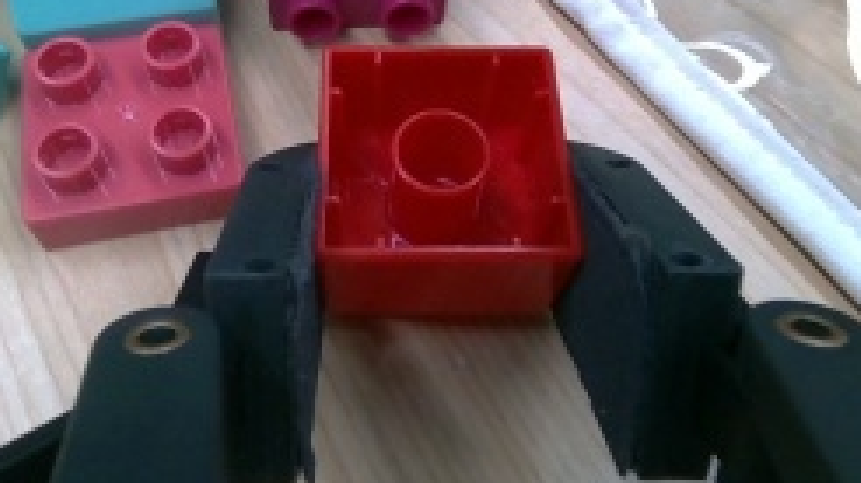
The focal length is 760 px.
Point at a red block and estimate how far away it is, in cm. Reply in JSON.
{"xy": [446, 215], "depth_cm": 8.7}
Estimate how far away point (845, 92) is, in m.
0.135
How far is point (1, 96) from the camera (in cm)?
12.4
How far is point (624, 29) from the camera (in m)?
0.136
